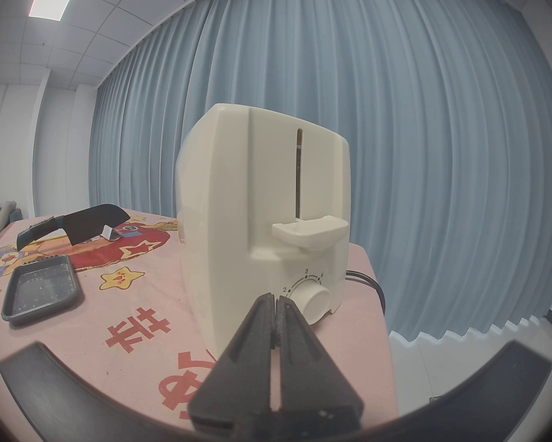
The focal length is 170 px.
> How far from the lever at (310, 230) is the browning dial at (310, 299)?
It comes to 4.5 centimeters.
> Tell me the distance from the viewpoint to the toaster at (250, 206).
Its depth is about 8.8 centimeters.
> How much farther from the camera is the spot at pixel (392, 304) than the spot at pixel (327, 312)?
by 65.1 centimeters
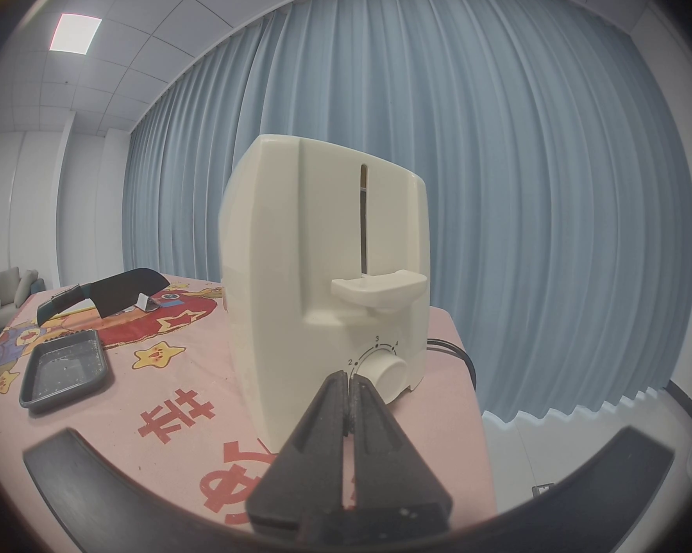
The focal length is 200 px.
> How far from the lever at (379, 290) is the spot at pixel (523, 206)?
It comes to 92.0 centimeters.
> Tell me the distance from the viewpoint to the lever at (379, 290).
Its depth is about 8.1 centimeters.
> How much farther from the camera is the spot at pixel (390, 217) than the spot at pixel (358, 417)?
by 4.9 centimeters
